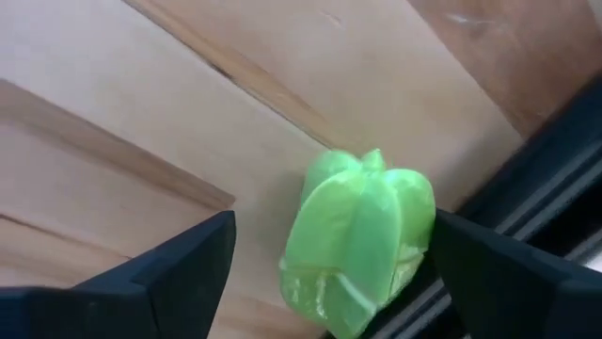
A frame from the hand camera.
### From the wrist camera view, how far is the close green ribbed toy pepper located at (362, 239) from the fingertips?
The gap is 17 millimeters.

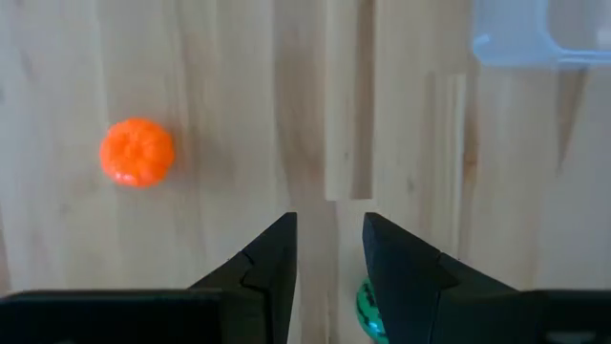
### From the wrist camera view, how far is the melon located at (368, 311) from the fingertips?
The gap is 182 millimeters.

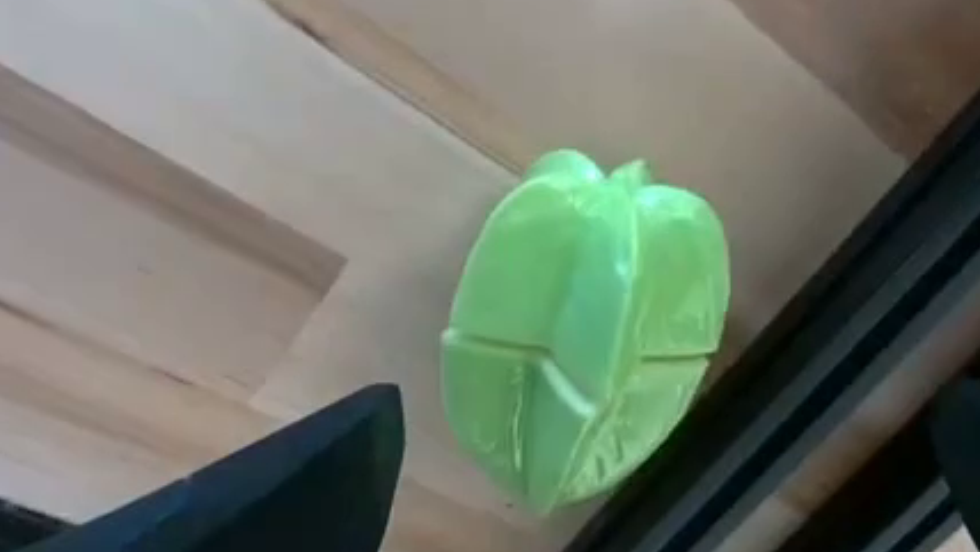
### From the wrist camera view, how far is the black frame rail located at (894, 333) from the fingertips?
The gap is 77 millimeters.

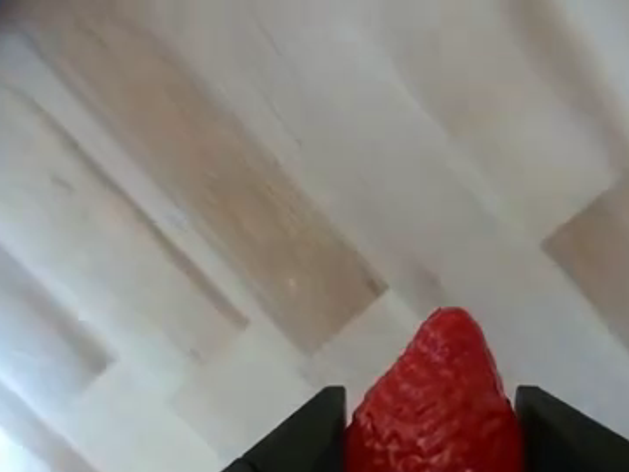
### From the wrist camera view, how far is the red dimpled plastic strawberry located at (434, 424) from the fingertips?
The gap is 21 millimeters.

